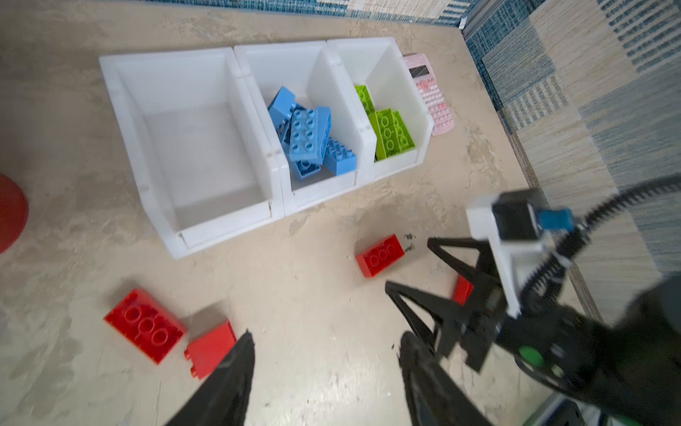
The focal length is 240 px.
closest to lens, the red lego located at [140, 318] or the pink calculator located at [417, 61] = red lego
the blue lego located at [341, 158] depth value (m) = 0.303
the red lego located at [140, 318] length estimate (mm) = 63
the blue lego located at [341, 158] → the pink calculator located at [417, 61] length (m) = 0.310
